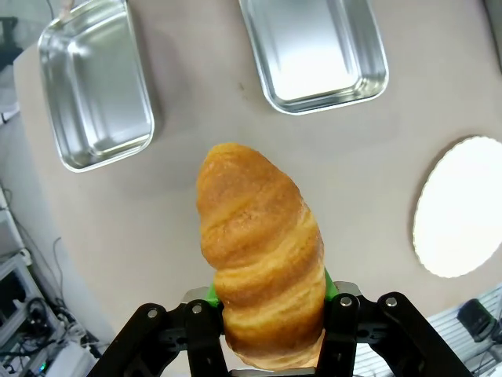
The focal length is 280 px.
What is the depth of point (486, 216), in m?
0.34
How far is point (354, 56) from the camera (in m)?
0.29
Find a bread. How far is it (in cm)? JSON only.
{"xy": [262, 243], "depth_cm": 10.0}
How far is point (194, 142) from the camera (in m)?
0.32
